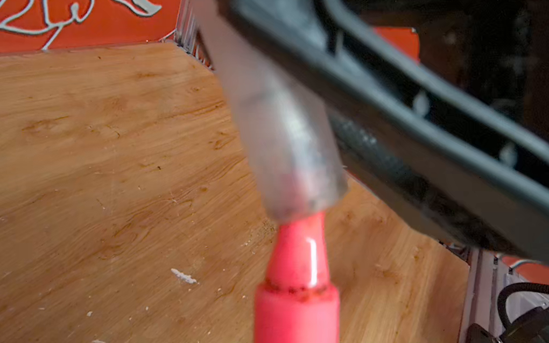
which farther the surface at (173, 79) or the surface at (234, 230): the surface at (173, 79)
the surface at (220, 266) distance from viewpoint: 40.1 cm
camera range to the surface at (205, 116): 61.9 cm
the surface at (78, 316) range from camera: 30.7 cm
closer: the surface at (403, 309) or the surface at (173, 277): the surface at (173, 277)
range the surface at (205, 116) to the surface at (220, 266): 29.2 cm
